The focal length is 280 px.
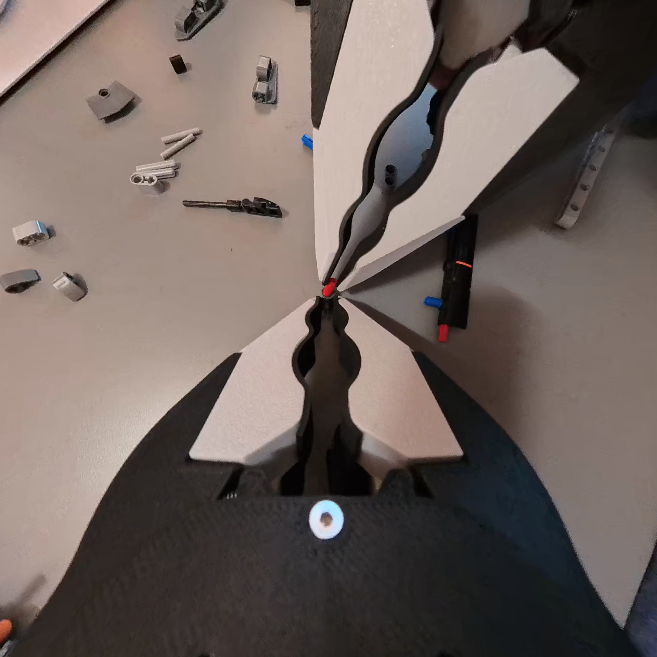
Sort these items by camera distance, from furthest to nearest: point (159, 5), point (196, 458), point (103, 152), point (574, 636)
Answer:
point (159, 5), point (103, 152), point (196, 458), point (574, 636)

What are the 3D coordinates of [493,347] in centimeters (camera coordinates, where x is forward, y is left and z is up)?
(15.2, -9.1, -1.0)

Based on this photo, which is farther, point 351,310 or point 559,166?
point 559,166

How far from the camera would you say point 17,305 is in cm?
15.0

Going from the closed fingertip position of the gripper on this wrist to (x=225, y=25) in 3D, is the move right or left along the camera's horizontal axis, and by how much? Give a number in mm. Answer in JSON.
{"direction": "left", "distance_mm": 74}

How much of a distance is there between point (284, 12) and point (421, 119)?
5.20 inches

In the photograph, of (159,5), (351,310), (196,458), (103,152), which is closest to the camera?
(196,458)

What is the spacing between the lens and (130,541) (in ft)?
0.163

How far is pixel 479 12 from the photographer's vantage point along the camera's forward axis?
8.1 cm

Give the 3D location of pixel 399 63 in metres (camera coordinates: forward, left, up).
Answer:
(0.078, -0.020, 0.075)

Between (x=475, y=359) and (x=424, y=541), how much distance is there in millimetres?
123

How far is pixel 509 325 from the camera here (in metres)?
0.154

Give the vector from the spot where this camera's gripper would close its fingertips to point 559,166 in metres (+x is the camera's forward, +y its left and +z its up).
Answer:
(0.025, -0.148, 0.089)

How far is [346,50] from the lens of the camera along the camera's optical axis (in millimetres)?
79

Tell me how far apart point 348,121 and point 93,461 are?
0.185 meters

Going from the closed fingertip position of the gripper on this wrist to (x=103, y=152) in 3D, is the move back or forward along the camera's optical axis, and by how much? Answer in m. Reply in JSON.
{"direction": "forward", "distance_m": 0.021}

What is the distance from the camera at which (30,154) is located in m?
0.171

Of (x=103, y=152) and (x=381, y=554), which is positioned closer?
(x=381, y=554)

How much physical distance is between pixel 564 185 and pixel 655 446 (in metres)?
0.155

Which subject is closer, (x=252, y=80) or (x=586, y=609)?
(x=586, y=609)

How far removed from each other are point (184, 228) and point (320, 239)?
0.307 feet

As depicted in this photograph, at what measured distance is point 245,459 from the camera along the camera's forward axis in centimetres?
6.3

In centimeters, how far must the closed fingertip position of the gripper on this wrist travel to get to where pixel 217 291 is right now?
6.3

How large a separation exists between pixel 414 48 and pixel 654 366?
0.648 feet

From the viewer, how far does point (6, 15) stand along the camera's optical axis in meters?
0.189

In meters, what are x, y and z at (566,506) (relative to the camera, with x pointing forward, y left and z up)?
(0.135, -0.117, -0.087)

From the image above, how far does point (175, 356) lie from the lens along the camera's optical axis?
0.147m
